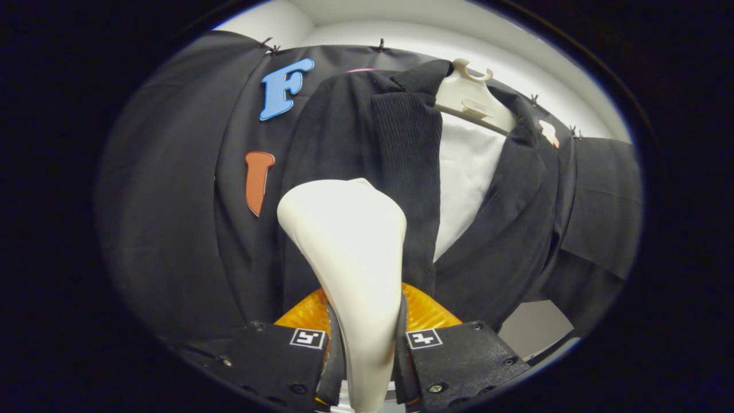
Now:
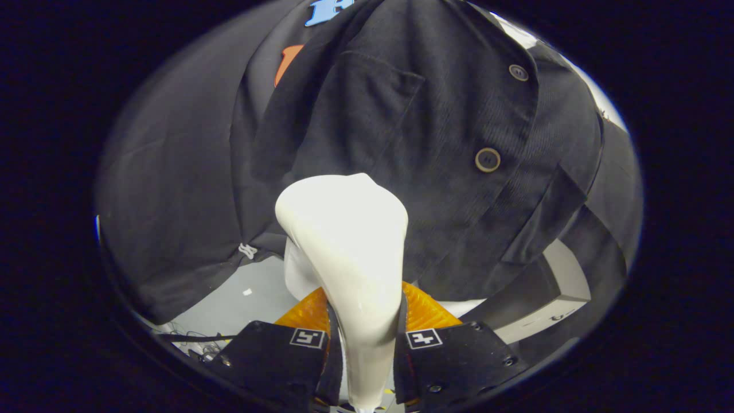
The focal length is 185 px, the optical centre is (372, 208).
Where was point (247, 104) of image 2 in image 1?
[224, 216]
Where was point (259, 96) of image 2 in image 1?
[233, 210]
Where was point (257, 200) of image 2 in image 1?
[250, 300]
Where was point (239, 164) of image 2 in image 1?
[229, 271]
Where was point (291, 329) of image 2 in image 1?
on the gripper
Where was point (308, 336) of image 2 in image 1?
on the gripper
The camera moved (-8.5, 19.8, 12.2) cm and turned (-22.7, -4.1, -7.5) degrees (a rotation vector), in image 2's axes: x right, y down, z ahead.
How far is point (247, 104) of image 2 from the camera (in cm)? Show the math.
Match in image 1: (224, 216)
Lens distortion: too large to triangulate
Depth ≈ 50.2 cm
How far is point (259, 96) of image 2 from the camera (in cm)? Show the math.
Match in image 1: (233, 210)
Lens distortion: too large to triangulate
Depth ≈ 49.1 cm
